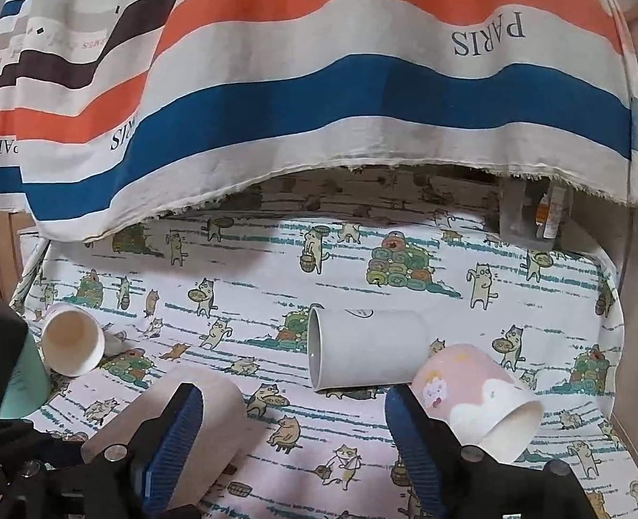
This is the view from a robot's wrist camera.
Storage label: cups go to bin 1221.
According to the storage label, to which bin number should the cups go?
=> The cups should go to bin 1221.
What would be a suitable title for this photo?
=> Robot Grippers Over Scattered Cups
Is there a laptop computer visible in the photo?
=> No, there is no laptop computer visible in the photo.
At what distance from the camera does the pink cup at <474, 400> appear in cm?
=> About 18.4 cm from the camera.
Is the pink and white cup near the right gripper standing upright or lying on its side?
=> The pink and white cup is lying on its side.
